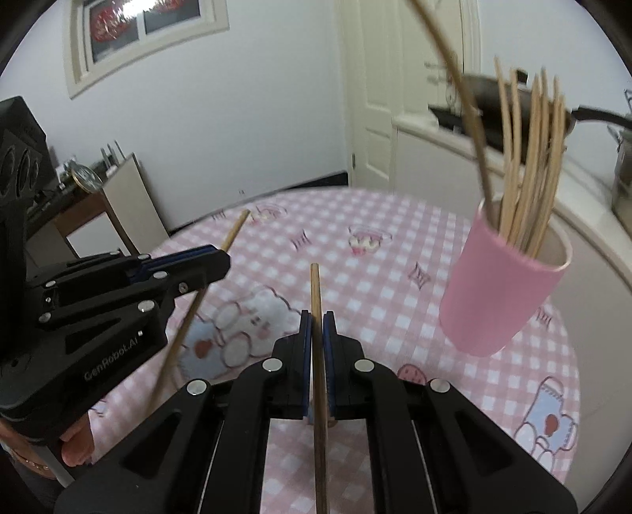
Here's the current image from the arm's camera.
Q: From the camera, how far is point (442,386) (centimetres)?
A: 6.5 centimetres
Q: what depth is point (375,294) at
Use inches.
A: 8.8 inches
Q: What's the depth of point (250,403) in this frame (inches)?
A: 2.4 inches
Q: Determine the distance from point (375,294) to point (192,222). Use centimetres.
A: 160.5 centimetres
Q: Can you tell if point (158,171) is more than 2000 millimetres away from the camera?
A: No
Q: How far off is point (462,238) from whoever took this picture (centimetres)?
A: 26.6 centimetres
